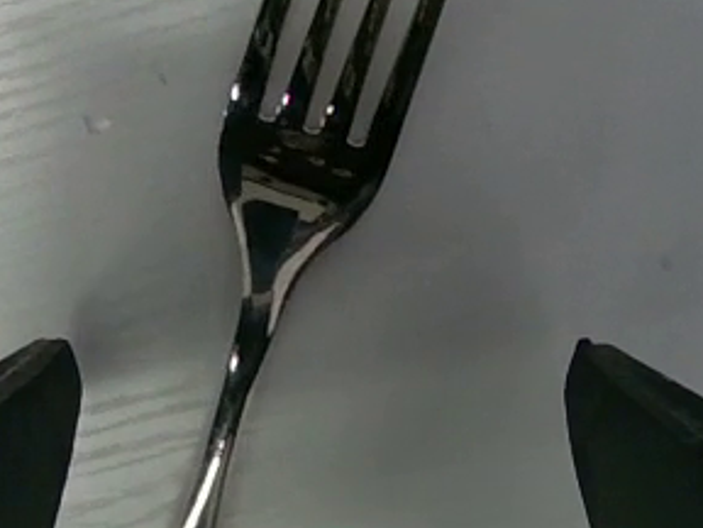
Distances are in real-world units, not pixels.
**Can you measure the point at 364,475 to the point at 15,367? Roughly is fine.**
0.07 m.

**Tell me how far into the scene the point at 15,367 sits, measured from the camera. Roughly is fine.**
0.13 m.

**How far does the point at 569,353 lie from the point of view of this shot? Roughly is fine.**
0.16 m.

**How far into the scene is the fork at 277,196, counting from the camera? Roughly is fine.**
0.15 m.

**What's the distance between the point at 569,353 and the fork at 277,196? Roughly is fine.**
0.06 m.

